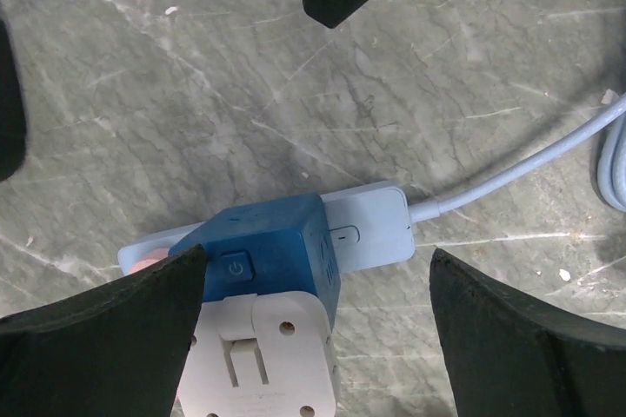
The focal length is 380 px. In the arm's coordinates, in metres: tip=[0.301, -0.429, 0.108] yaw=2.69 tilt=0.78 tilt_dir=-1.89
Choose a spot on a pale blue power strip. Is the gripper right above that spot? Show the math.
Pale blue power strip: at (374, 221)
Going straight down, the gripper lands at: (321, 249)
Gap right in the image ≈ 0.021 m
Gap up in the image ≈ 0.005 m
Image right, in the arm's axes = (cos(yaw), sin(yaw)) = (cos(2.69), sin(2.69)) = (-0.900, 0.436)
Image up, in the arm's axes = (-sin(yaw), cos(yaw)) = (-0.436, -0.900)
Move = gap right * image right + gap up * image up = 0.021 * (-0.900, 0.436) + 0.005 * (-0.436, -0.900) = (-0.021, 0.005) m
Goal = tip + move = (0.301, -0.429) + (-0.021, 0.005) = (0.280, -0.424) m
Length of the move = sqrt((-0.021)^2 + 0.005^2) = 0.022 m
Lined up (within 0.02 m)? 0.022 >= 0.02, so no
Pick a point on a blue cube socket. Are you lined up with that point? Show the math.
Blue cube socket: at (269, 248)
Going straight down, the gripper lands at: (321, 249)
Gap right in the image ≈ -0.018 m
Gap up in the image ≈ 0.002 m
Image right, in the arm's axes = (cos(yaw), sin(yaw)) = (cos(2.69), sin(2.69)) = (-0.900, 0.436)
Image up, in the arm's axes = (-sin(yaw), cos(yaw)) = (-0.436, -0.900)
Move = gap right * image right + gap up * image up = -0.018 * (-0.900, 0.436) + 0.002 * (-0.436, -0.900) = (0.015, -0.010) m
Goal = tip + move = (0.301, -0.429) + (0.015, -0.010) = (0.316, -0.439) m
Length of the move = sqrt(0.015^2 + (-0.010)^2) = 0.018 m
Lined up (within 0.02 m)? 0.018 < 0.02, so yes
